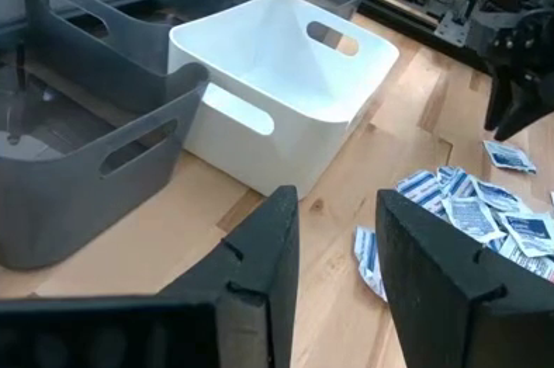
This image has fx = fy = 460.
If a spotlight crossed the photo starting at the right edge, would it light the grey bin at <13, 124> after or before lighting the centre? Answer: after
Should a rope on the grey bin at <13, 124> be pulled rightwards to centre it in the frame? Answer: yes
